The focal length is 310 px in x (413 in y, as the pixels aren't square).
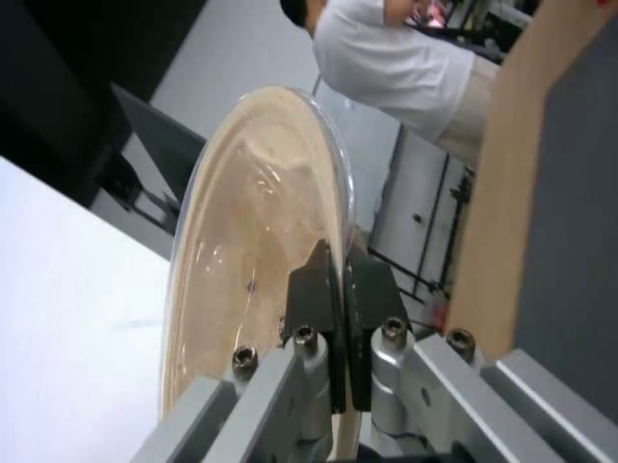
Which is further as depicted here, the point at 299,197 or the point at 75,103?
the point at 75,103

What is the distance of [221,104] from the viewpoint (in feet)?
9.991

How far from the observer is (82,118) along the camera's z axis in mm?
2543

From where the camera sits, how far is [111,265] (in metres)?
0.716

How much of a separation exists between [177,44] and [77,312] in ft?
9.788

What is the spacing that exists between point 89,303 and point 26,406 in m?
0.189

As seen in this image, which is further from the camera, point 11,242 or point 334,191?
point 11,242

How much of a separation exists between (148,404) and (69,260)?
30.8 cm

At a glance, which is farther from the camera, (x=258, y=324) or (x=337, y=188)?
(x=258, y=324)

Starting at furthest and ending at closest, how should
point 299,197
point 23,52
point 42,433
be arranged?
point 23,52
point 42,433
point 299,197

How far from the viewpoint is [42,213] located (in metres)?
0.715

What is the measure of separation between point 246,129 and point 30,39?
2.646 metres

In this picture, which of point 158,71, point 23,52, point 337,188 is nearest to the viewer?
point 337,188

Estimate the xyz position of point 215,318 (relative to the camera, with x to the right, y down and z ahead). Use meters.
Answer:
(-0.067, 0.045, 0.220)

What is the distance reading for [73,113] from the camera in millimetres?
2440

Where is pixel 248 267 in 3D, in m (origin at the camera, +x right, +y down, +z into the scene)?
(-0.042, 0.017, 0.216)

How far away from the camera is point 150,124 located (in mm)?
831

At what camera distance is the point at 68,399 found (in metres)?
0.659

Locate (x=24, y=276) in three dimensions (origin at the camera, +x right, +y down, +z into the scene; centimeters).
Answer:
(-63.6, 7.1, 68.6)

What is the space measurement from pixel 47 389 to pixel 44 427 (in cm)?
5.6

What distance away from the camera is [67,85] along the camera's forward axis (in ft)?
7.592

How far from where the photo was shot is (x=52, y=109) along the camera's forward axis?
7.460 ft

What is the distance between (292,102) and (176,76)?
10.993ft
